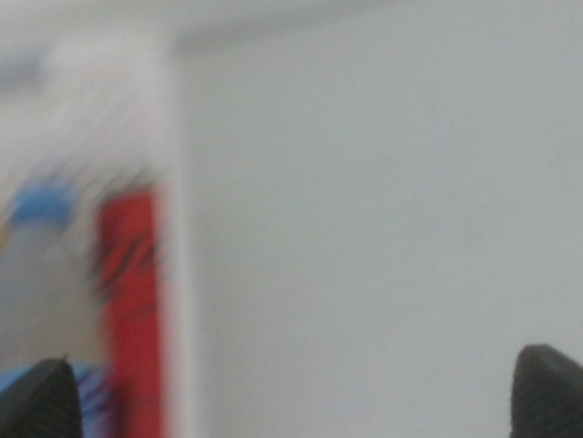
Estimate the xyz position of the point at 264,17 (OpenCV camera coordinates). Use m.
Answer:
(-0.019, -0.141, 0.497)

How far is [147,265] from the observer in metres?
0.405

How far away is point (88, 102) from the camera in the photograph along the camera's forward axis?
1.145 ft

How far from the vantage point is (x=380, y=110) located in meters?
0.464

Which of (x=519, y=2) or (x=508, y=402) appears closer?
(x=508, y=402)

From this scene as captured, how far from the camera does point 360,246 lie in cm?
43.3

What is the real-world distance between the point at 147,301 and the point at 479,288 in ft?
0.628

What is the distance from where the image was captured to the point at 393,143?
1.493 ft

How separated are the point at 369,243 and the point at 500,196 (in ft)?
0.276

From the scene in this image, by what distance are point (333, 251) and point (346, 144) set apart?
0.238ft

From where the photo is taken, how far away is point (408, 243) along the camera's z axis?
431mm

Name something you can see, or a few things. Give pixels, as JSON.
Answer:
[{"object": "red can", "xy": [133, 326]}]

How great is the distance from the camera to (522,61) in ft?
1.526

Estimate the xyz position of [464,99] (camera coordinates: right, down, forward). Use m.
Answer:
(0.111, -0.077, 0.460)

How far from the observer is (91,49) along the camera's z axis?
1.047ft

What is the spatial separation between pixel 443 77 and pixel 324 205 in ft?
0.384

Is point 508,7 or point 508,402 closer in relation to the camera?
point 508,402
